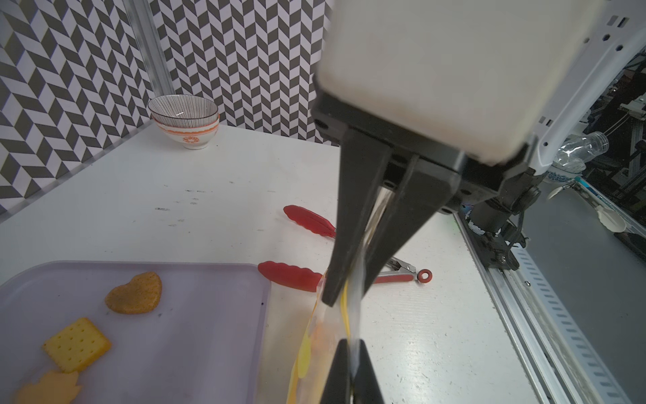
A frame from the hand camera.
What's the z-distance of the surface at [179, 221] from the camera?
0.340 metres
What is the distance between the camera and the surface at [342, 302]?
0.112 metres
How far back from the lens is the surface at [100, 331]?
0.225 metres
If I'm looking through this camera, how far away is the surface at [240, 301]?
0.276 metres
The surface at [281, 302] closer than the surface at [497, 251]?
yep
